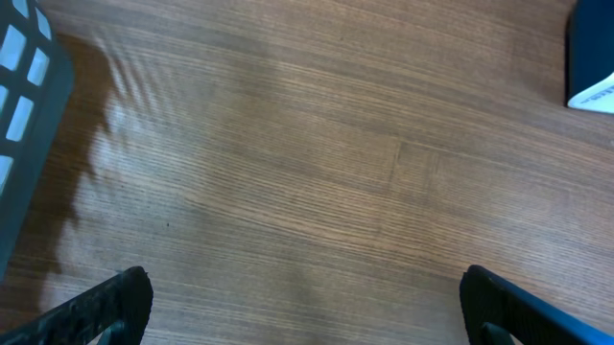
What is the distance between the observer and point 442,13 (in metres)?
0.292

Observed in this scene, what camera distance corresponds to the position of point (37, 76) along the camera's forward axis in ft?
0.626

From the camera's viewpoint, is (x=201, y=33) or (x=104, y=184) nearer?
(x=104, y=184)

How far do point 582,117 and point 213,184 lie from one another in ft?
1.156

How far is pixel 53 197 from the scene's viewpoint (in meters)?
0.229

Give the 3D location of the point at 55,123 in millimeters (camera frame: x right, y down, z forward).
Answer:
(-187, -37, 228)

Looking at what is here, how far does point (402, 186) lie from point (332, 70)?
0.384 feet

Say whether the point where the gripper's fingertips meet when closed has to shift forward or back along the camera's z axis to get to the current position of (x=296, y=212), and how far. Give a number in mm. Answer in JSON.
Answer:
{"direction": "forward", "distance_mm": 157}

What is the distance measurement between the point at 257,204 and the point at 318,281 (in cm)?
7.8

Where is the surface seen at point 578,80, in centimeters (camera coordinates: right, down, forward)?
(24.8, -8.5, 28.2)

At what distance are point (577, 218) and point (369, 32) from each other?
25.8 centimetres

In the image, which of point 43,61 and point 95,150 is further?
point 95,150

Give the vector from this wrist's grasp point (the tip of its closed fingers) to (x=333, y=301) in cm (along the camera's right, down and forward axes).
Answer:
(2.1, 6.9, 15.2)

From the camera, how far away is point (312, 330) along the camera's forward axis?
0.797 ft

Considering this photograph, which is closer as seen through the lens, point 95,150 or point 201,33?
point 95,150

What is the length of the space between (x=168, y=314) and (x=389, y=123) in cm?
23.4

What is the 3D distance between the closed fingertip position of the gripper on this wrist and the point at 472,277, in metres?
0.049

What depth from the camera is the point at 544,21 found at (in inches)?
12.07

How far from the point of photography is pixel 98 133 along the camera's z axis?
0.782ft

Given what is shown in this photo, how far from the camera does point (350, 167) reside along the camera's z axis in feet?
0.861

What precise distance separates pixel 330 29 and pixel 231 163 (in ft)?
0.481

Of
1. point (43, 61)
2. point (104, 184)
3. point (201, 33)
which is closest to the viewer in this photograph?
point (43, 61)

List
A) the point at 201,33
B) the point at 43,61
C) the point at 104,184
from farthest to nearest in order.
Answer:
the point at 201,33 > the point at 104,184 > the point at 43,61

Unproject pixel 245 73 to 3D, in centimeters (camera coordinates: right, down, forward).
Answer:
(-5.3, -8.3, 25.9)

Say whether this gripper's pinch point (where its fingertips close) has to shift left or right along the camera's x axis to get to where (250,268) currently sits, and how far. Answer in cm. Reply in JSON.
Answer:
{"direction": "left", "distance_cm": 4.4}

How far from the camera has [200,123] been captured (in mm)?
250

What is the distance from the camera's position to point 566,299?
0.904 ft
